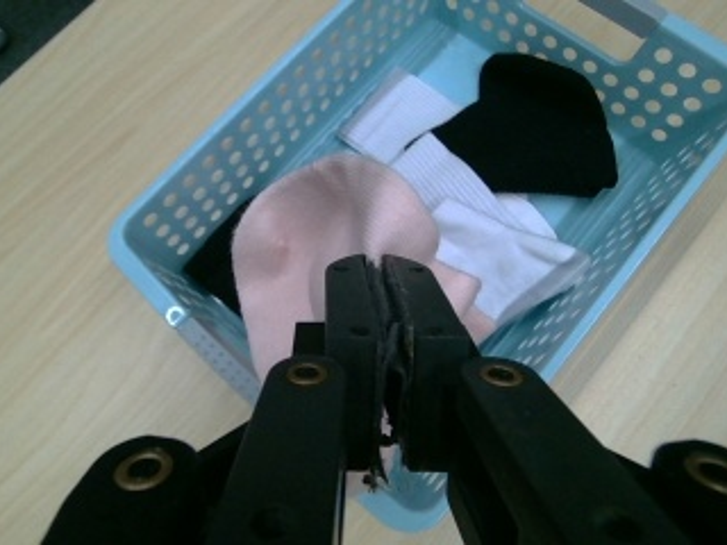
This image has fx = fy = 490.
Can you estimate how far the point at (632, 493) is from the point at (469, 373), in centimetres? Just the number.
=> 2.6
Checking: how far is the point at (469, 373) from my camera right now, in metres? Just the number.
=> 0.074
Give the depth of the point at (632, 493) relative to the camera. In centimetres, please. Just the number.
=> 5.3
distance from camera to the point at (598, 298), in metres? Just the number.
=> 0.235
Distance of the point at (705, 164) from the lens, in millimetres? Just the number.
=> 253
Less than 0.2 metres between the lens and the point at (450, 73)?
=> no
